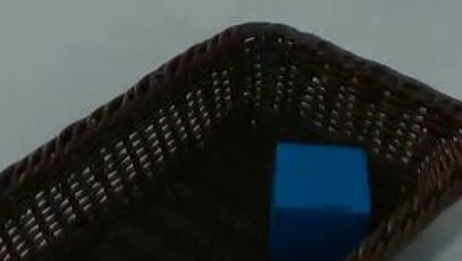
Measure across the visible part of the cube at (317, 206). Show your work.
Physical size: about 5.3 cm
Edge pixels: (270, 205), (372, 209)
Apparent size = sqrt((372 - 270)^2 + (209 - 205)^2) = 102 px
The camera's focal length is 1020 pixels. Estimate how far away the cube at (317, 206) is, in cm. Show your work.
Depth = focal length * physical size / apparent size = 1020 * 5.3 / 102 = 53.0 cm
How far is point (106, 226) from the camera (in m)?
0.613
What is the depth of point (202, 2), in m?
0.819
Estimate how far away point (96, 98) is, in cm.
73.0
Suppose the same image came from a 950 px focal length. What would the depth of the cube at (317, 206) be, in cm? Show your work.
Depth = focal length * physical size / apparent size = 950 * 5.3 / 102 = 49.4 cm
